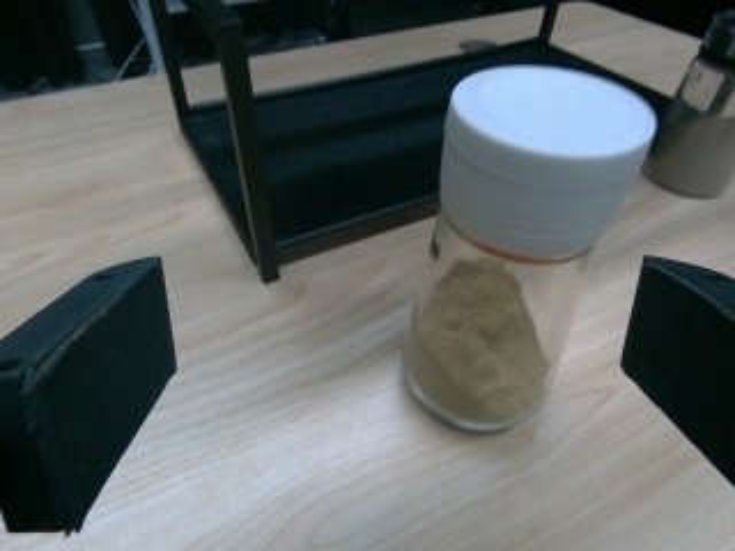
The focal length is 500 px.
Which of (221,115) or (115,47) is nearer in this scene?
(221,115)

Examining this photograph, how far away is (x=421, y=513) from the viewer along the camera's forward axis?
187 mm

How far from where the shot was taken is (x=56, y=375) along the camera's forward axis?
2.49 inches

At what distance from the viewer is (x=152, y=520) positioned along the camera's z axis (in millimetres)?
182

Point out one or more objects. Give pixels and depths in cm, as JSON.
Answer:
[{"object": "jar", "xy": [527, 246], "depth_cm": 14.7}]

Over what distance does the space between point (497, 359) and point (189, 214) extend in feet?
0.770

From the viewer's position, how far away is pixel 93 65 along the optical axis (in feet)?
7.065

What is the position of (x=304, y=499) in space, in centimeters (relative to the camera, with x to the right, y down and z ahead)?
(-2.4, 8.5, 18.8)

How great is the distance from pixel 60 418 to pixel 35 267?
0.275 meters

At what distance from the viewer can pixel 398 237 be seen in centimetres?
31.1

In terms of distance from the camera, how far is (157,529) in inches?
7.06

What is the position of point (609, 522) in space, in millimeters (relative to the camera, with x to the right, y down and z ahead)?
(91, 92, 187)

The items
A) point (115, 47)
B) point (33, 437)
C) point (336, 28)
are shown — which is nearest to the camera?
point (33, 437)

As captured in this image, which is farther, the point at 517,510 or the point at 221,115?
the point at 221,115

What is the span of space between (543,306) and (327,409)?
0.341 ft

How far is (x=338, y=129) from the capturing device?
1.281 feet

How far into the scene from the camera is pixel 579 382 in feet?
0.762

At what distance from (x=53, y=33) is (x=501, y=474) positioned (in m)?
2.472
